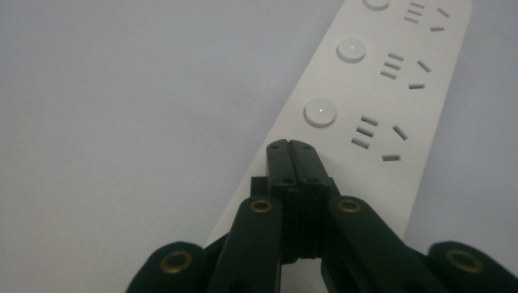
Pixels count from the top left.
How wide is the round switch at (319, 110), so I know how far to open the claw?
Around 1.5 centimeters
